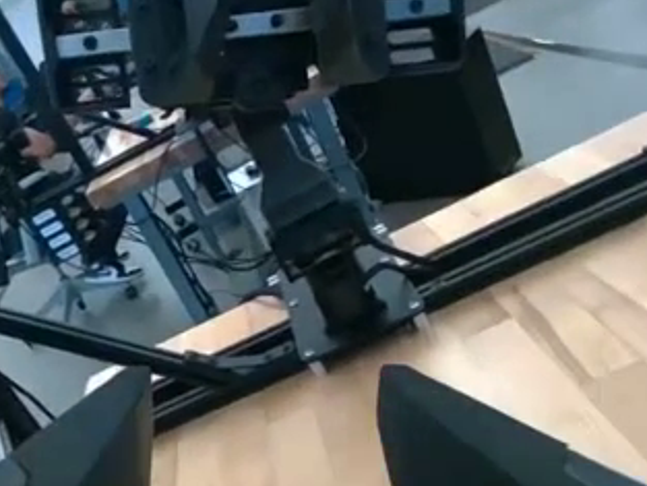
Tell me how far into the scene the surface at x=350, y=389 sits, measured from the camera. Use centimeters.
60.1
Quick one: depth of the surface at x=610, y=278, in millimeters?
599
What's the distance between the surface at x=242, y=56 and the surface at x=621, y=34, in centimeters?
370.4
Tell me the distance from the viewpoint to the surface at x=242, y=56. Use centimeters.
31.1
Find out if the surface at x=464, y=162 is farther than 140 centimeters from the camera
yep
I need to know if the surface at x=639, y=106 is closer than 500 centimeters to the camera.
yep
